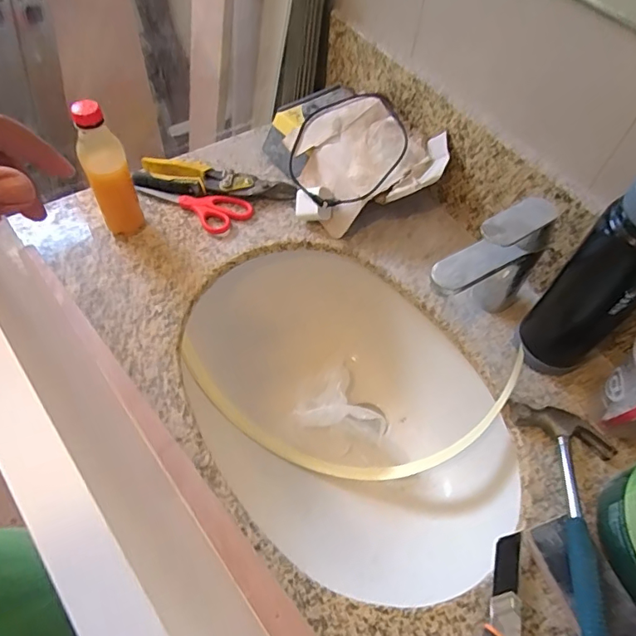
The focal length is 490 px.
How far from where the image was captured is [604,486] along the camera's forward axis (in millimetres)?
513

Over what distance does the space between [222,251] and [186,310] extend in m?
0.102

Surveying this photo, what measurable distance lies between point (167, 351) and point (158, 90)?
3.383 ft

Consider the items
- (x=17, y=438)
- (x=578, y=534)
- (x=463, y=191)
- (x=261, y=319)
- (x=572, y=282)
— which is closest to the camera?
(x=17, y=438)

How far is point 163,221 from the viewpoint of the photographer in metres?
0.691

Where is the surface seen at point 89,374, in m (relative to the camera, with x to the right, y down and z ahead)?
(-0.243, 0.060, 0.519)

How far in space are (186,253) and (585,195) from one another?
0.489 metres

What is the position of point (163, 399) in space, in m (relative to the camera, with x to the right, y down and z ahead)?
(-0.171, 0.090, 0.539)

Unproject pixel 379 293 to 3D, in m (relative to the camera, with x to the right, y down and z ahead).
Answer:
(0.094, -0.037, 0.743)

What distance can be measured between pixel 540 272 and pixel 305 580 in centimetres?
45.7

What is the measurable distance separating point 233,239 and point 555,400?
0.454m

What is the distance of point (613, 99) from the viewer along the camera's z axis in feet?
1.595

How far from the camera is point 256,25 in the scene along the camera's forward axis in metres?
0.833

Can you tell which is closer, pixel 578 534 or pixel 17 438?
pixel 17 438

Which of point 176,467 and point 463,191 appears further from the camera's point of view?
point 463,191

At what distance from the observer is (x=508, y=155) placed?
22.89 inches

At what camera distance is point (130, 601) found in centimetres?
15.5

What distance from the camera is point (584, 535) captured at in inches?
17.87

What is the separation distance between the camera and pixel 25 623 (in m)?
0.232

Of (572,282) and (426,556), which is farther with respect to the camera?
(426,556)

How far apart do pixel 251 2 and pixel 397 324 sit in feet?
1.896

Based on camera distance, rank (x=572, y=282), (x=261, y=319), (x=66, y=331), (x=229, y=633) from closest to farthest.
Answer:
(x=229, y=633)
(x=572, y=282)
(x=66, y=331)
(x=261, y=319)

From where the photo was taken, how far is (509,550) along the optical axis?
1.511 ft
